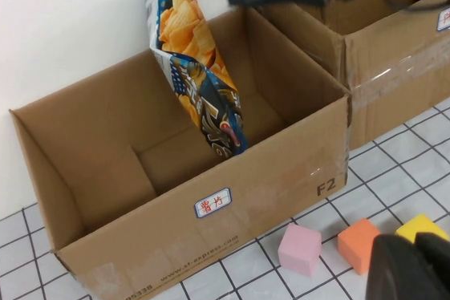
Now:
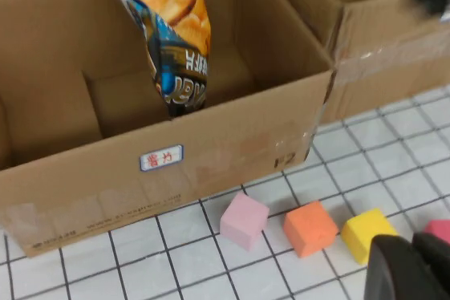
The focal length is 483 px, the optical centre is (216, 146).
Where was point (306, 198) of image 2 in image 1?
[354, 219]
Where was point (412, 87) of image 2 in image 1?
[432, 96]
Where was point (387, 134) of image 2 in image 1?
[419, 144]
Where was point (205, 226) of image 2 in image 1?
[266, 261]
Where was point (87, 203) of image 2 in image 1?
[157, 256]
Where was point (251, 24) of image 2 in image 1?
[269, 73]
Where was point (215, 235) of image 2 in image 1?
[276, 268]
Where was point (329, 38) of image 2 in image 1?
[339, 69]
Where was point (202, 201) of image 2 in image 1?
[259, 239]
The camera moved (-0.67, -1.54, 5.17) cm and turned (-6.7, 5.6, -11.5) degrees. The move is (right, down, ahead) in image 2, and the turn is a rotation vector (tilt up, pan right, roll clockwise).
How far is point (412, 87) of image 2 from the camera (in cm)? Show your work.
Same point in image 1: (432, 96)
Lens distortion: small
With the camera's turn undone = (432, 96) rotated by (6.7, -5.6, 11.5) degrees = (391, 80)
Shift in x = 391 - 412 = -21 px
Pixels from centre = 391 - 216 = 175 px
Depth = (focal length × move right - pixels from centre × move ahead) / shift = (483 × (-0.67) - 175 × 5.17) / (-21) = (-323.61 - 904.75) / (-21) = -1228.36 / (-21) = 58.5 cm
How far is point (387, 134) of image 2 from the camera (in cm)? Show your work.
Same point in image 1: (419, 144)
Lens distortion: small
With the camera's turn undone = (419, 144) rotated by (6.7, -5.6, 11.5) degrees = (368, 123)
Shift in x = 368 - 387 = -19 px
Pixels from centre = 368 - 216 = 152 px
Depth = (focal length × move right - pixels from centre × move ahead) / shift = (483 × (-0.67) - 152 × 5.17) / (-19) = (-323.61 - 785.84) / (-19) = -1109.45 / (-19) = 58.4 cm
